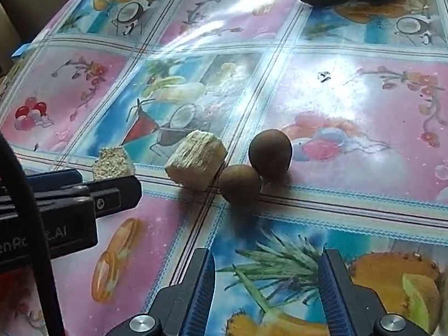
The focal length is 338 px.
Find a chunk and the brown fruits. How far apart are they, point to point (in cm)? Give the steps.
Chunk: at (196, 159), depth ≈ 17.5 cm
Brown fruits: at (241, 184), depth ≈ 16.7 cm
Difference across the image ≈ 2.7 cm
Depth difference = 17.5 - 16.7 = 0.8 cm
Distance = √(difference across the image² + depth difference²) = √(2.7² + 0.8²) = 2.8 cm
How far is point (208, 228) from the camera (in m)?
0.176
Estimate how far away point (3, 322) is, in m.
0.162
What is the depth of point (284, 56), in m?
0.257
